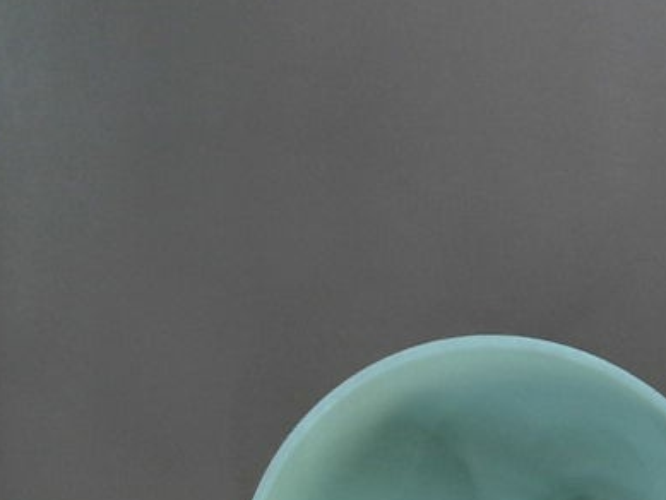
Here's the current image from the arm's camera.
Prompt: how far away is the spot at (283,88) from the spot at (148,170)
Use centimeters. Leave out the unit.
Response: 5.7

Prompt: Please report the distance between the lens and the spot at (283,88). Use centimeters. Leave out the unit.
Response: 28.5

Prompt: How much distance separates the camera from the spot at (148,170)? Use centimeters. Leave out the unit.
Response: 29.2

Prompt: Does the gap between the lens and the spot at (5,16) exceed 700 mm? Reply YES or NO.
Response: NO

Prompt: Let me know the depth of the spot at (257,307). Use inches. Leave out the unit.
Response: 10.5

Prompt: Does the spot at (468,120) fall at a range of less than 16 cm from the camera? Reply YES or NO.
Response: NO

